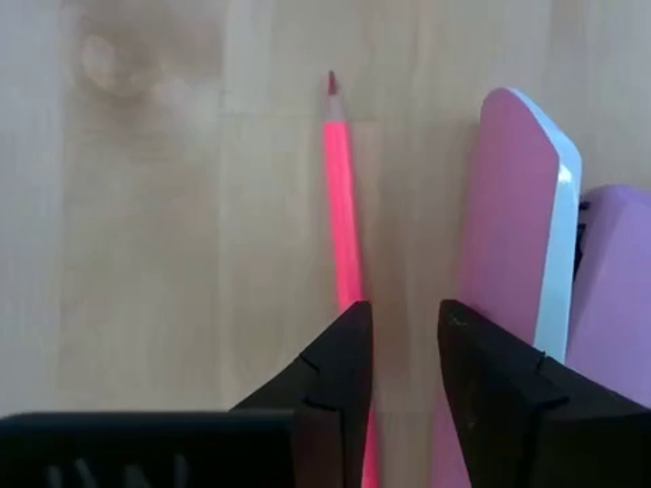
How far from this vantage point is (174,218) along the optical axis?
5.26 inches

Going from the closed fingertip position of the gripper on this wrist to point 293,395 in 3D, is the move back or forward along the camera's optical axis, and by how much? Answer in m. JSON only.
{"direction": "back", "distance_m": 0.046}

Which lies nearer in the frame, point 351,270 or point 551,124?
point 551,124

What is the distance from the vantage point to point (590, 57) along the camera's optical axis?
12.2cm

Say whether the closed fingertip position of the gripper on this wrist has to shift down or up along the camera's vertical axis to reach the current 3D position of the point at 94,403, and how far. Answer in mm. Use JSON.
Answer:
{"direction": "down", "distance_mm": 29}

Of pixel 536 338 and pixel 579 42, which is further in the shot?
pixel 579 42

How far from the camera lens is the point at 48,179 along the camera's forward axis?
135 mm

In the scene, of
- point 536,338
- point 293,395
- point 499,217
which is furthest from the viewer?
point 499,217

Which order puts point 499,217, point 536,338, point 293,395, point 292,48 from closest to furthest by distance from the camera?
1. point 293,395
2. point 536,338
3. point 499,217
4. point 292,48

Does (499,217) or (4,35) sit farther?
(4,35)

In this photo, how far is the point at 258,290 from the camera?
0.133 m

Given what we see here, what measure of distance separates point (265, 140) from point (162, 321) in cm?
6.2

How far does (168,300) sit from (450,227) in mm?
87

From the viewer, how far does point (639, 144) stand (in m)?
0.123

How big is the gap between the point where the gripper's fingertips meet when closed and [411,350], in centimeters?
2.7

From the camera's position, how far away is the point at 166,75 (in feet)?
0.430

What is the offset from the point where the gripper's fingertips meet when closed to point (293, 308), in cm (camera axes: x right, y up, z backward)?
(-2.9, 0.1, -2.5)

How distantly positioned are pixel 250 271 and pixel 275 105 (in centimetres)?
4.9

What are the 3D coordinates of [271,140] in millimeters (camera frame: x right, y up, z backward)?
(-15, 30, -130)

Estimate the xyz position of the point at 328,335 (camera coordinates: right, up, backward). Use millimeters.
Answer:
(1, -17, -84)

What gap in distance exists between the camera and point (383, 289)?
0.131 m

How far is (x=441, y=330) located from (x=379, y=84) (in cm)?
7.3

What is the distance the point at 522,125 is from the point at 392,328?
0.220 ft

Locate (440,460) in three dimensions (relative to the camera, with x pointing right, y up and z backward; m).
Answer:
(0.034, -0.064, -0.125)

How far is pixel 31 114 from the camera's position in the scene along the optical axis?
135 millimetres

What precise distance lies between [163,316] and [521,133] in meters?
0.112

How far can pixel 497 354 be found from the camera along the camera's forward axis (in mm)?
71
